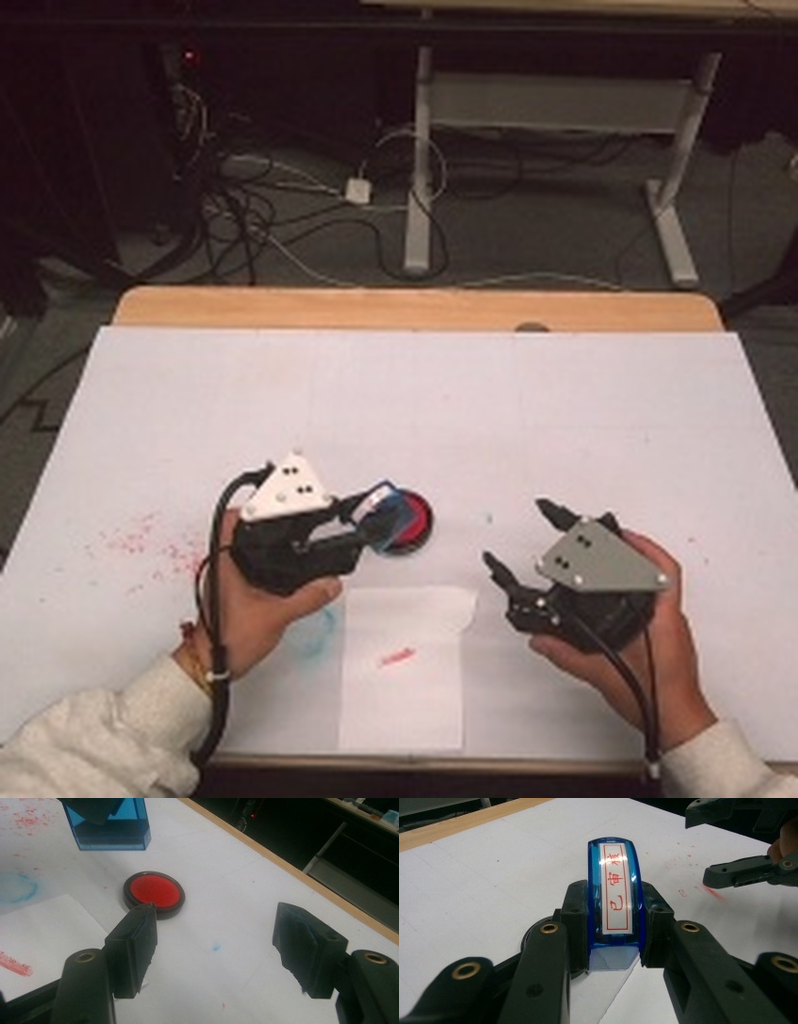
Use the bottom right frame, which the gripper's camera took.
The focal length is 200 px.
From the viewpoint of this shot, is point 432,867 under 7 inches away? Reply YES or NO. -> NO.
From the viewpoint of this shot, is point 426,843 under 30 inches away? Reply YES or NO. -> YES.
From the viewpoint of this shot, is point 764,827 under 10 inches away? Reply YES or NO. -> YES.
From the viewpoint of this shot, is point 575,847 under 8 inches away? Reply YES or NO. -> NO.
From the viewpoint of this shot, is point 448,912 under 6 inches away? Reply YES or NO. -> NO.
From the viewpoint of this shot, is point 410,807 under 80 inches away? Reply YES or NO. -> YES.
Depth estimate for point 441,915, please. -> Roughly 8.6 inches from the viewpoint.
